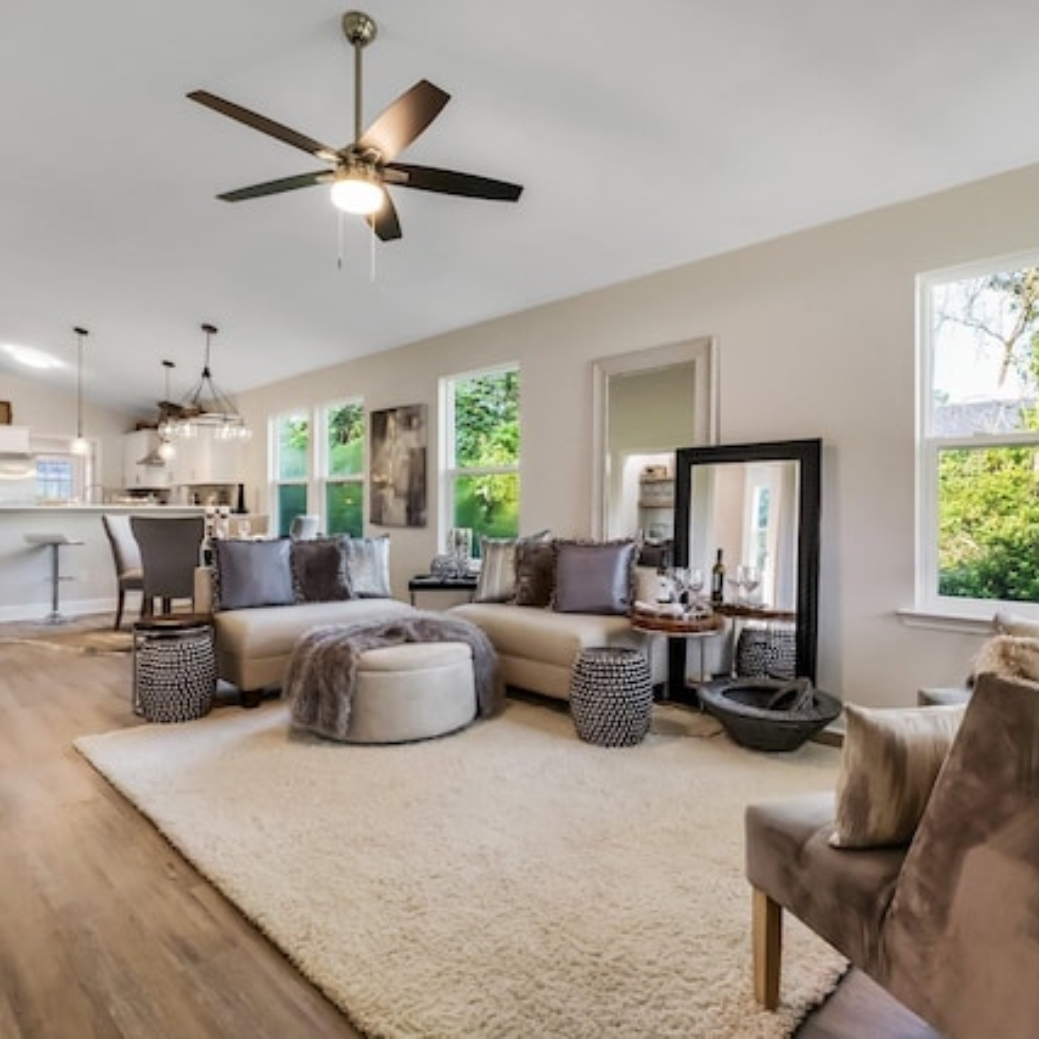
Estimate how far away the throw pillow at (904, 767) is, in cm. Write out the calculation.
Edge pixels: (896, 707), (896, 845)
True size ≈ 25.7 cm
Apparent size = 845 - 707 = 138 px
Focal length ≈ 690 px
Depth = focal length × true size / apparent size = 690 × 25.7 / 138 = 128.5 cm
